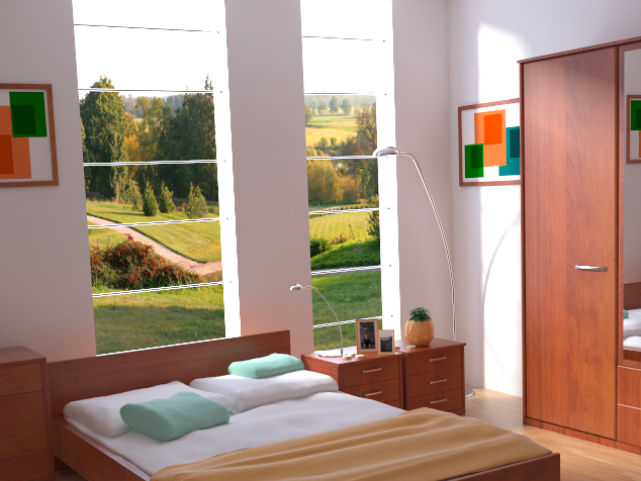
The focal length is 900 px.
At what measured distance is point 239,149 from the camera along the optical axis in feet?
17.1

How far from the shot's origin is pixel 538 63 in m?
4.84

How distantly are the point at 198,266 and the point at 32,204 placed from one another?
9.29ft

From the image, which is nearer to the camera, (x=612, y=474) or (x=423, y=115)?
(x=612, y=474)

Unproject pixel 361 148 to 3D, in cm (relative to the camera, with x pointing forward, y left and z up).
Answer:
(771, -34, 78)

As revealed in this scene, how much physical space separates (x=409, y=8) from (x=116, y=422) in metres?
3.35

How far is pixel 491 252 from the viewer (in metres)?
5.84

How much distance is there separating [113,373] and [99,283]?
2483 millimetres

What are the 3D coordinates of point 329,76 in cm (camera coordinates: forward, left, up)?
(761, -7, 137)

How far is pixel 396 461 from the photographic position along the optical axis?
3.36 meters

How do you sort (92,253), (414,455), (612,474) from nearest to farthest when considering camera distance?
1. (414,455)
2. (612,474)
3. (92,253)

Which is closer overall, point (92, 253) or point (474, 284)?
point (474, 284)

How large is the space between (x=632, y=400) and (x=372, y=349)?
1.38 meters

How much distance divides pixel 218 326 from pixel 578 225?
3.56 meters

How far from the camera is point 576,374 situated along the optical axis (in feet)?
15.5

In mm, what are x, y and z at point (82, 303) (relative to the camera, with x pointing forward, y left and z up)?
(4699, 1270, -335)

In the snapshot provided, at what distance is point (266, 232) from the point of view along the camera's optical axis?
533 centimetres

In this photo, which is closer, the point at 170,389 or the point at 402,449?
the point at 402,449

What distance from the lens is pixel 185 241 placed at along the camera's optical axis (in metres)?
7.25

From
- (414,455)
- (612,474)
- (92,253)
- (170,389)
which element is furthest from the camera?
(92,253)

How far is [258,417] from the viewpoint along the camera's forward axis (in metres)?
4.14

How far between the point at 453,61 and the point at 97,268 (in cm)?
307

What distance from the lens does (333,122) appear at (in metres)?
7.64
